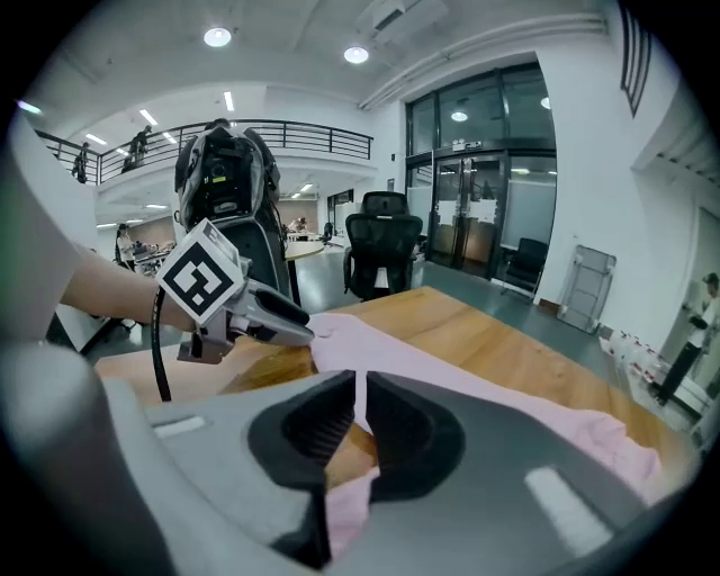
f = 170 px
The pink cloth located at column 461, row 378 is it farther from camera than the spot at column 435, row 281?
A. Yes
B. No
B. No

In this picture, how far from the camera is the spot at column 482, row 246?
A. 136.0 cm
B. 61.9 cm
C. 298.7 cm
C. 298.7 cm

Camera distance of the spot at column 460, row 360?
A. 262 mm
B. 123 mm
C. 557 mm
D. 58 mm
A. 262 mm

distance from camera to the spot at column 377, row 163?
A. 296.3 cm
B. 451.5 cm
B. 451.5 cm

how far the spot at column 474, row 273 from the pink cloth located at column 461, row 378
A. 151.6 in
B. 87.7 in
A. 151.6 in

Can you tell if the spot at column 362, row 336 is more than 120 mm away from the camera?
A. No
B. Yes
B. Yes

